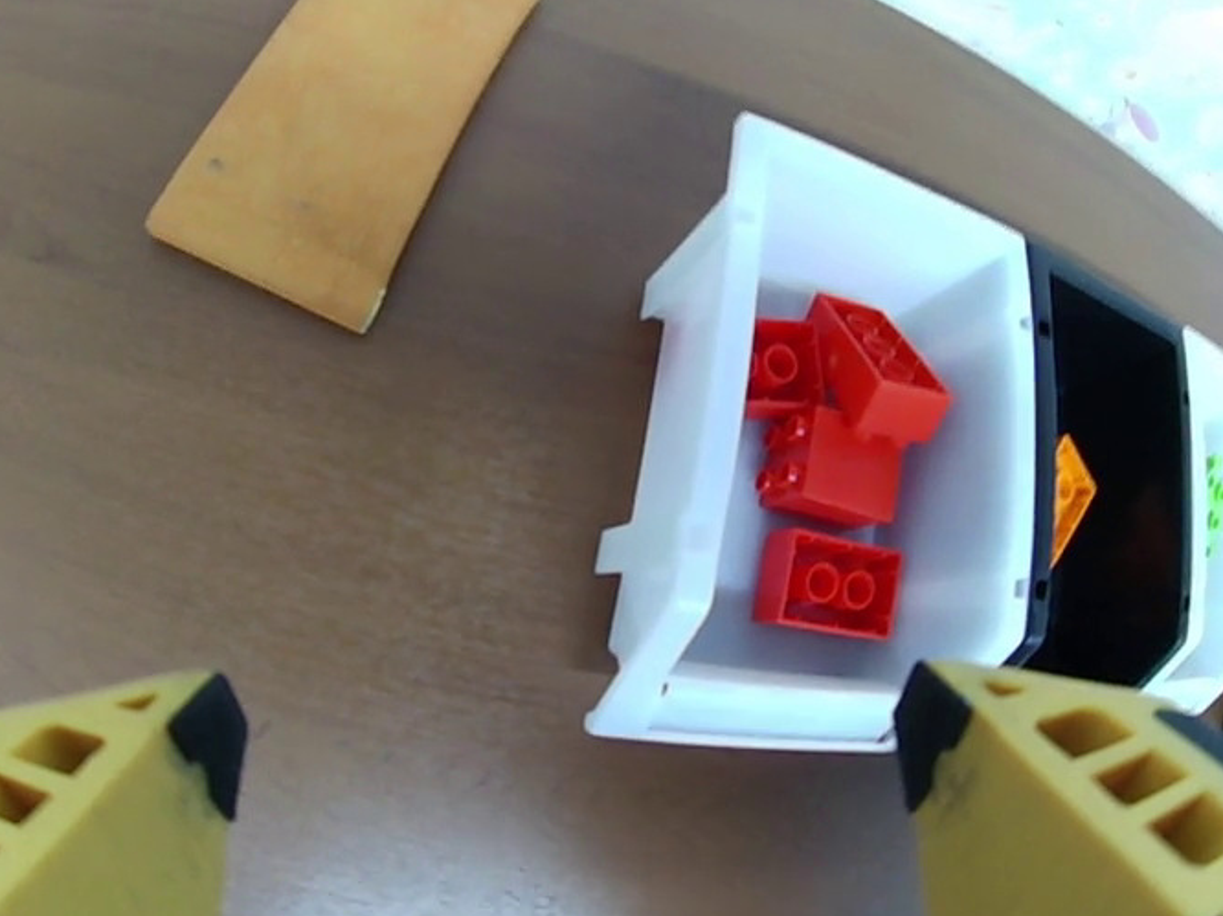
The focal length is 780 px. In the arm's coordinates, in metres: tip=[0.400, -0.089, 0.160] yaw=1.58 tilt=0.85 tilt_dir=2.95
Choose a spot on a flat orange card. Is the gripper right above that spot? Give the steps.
Flat orange card: pixel (349, 120)
Going straight down, the gripper lands at: (452, 671)
Offset right in the picture ≈ -0.045 m
Offset up in the picture ≈ 0.179 m
Picture right, in the arm's axes = (cos(yaw), sin(yaw)) = (cos(1.58), sin(1.58)) = (-0.009, 1.000)
Picture up, in the arm's axes = (-sin(yaw), cos(yaw)) = (-1.000, -0.009)
Move = offset right * picture right + offset up * picture up = -0.045 * (-0.009, 1.000) + 0.179 * (-1.000, -0.009) = (-0.179, -0.047) m
Goal = tip + move = (0.400, -0.089) + (-0.179, -0.047) = (0.221, -0.136) m
Distance to move = sqrt((-0.179)^2 + (-0.047)^2) = 0.185 m
Lined up (within 0.02 m)? 0.185 >= 0.02, so no
